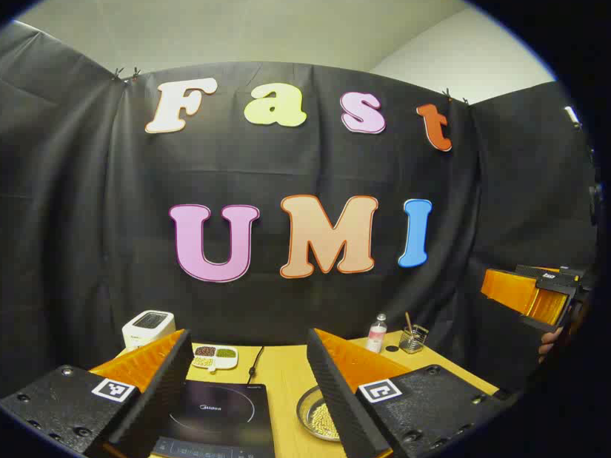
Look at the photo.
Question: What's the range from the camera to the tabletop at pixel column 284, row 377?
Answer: 21.8 in

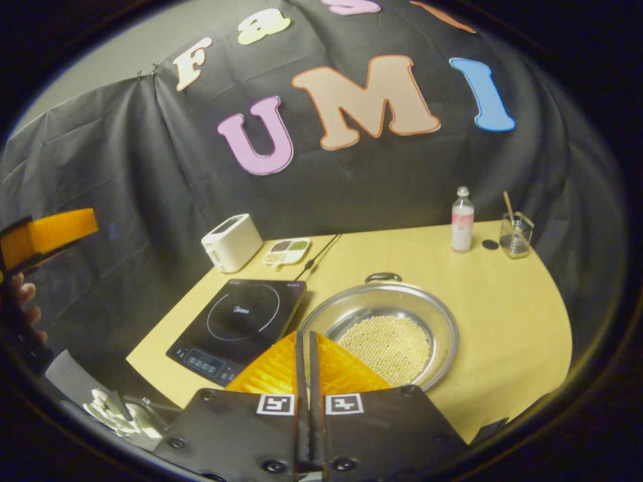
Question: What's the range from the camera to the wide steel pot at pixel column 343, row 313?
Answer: 15.6 in

